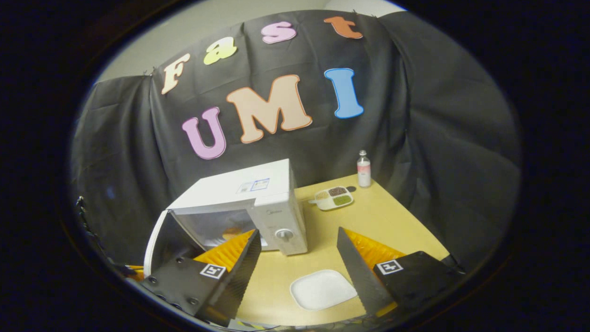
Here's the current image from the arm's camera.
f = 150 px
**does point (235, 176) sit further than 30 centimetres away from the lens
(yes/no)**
yes

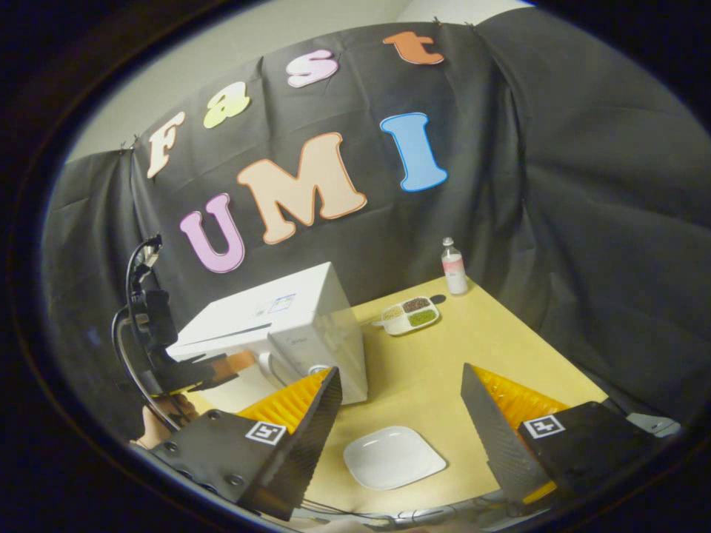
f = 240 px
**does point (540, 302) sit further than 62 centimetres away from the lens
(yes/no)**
yes

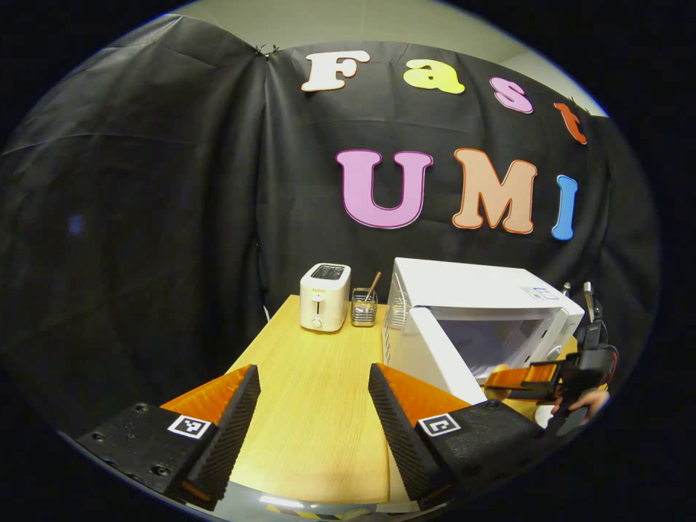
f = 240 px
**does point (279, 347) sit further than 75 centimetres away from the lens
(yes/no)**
no

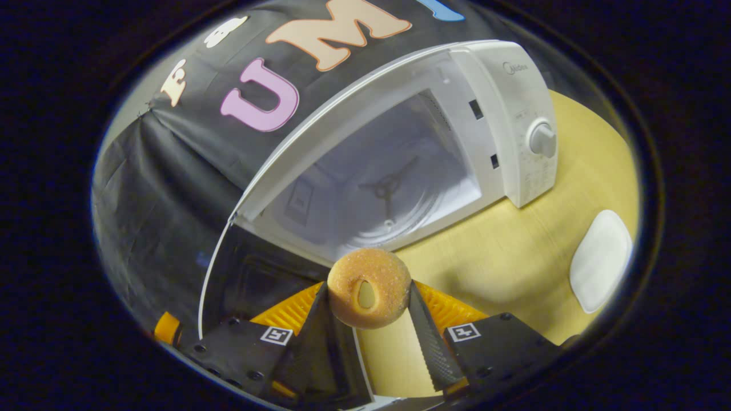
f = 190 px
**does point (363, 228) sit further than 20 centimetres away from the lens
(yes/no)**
yes

